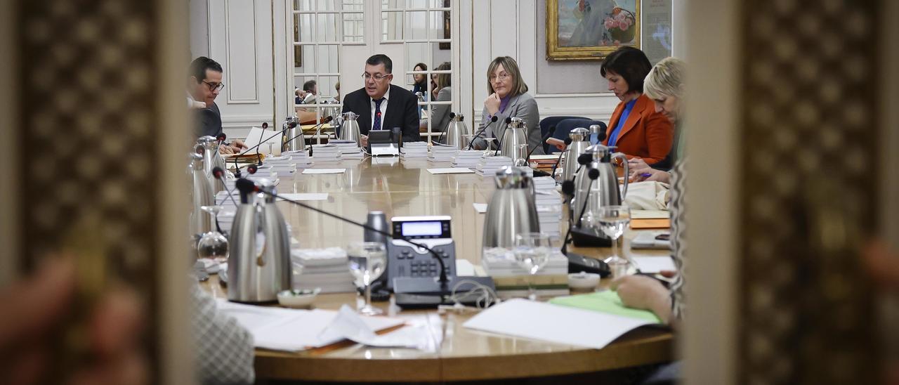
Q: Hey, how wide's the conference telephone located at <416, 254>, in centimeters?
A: 16.4
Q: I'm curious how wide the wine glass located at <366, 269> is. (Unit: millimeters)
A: 71
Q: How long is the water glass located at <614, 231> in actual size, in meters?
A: 0.167
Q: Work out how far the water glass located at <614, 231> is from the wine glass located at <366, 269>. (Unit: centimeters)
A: 77.8
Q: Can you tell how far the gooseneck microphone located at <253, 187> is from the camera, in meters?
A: 2.793
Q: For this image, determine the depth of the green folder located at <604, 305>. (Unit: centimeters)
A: 268.9
